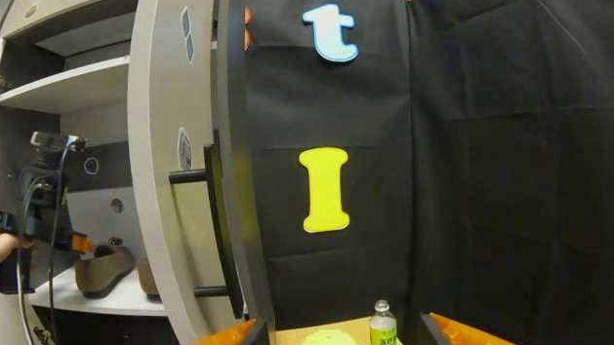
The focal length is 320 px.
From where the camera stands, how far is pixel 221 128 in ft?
1.365

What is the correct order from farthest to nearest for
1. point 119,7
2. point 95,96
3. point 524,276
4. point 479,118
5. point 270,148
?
point 270,148, point 479,118, point 524,276, point 95,96, point 119,7

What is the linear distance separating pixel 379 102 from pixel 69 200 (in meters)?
1.107

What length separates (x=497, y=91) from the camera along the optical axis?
750 millimetres

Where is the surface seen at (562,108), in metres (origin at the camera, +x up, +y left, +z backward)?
(0.183, -0.599, -0.543)

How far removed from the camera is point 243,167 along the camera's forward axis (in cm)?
53.7

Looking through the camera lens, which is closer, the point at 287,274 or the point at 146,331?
the point at 146,331

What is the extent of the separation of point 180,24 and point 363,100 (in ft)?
3.216

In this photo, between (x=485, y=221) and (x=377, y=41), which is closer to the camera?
(x=485, y=221)

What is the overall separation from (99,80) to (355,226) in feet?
3.279

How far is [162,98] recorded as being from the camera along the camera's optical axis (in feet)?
0.650

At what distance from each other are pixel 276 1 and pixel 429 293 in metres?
1.463

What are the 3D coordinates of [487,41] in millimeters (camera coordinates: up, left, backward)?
(458, -529, -747)

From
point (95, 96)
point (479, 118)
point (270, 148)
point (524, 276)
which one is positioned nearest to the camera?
point (95, 96)

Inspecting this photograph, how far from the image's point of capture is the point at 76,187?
65.4 centimetres

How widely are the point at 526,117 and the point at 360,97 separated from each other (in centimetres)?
62.3

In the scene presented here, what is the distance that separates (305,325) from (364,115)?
0.970m

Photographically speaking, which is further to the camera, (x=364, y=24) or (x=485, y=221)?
(x=364, y=24)

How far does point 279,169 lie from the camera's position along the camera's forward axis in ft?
3.570

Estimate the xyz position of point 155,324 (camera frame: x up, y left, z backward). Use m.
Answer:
(-0.442, 0.410, -0.661)

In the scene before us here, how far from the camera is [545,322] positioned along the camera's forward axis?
573 mm

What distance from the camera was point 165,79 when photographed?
0.204 meters

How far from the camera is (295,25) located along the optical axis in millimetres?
1072
